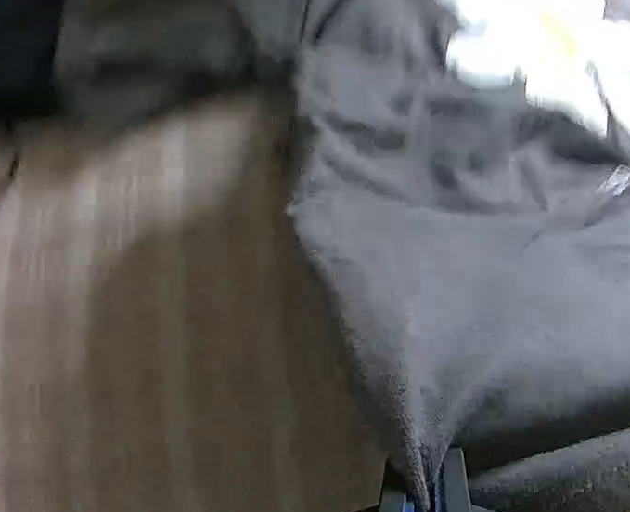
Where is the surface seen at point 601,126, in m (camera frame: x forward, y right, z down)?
(0.338, 0.186, -0.090)

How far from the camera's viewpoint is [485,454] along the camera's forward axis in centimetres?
12.3

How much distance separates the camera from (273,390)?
254 mm

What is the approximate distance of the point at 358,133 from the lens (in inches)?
11.22

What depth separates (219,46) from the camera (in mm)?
315

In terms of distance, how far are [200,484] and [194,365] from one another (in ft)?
0.18

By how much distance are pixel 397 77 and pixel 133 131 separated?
154 mm

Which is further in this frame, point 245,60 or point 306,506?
point 245,60

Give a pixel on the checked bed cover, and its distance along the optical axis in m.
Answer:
[83,336], 0.255 m

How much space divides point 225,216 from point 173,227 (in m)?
0.03

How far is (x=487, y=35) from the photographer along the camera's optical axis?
0.37 m

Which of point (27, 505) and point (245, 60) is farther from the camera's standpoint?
point (245, 60)

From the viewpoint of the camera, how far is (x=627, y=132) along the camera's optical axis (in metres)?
0.34

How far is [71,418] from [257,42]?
222 mm

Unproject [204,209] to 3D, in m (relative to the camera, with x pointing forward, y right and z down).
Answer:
(0.289, -0.057, -0.024)

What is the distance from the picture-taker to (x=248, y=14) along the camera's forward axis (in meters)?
0.32

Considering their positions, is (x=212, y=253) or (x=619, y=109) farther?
(x=619, y=109)

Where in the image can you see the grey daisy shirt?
(622, 281)

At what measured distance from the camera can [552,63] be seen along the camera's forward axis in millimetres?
368
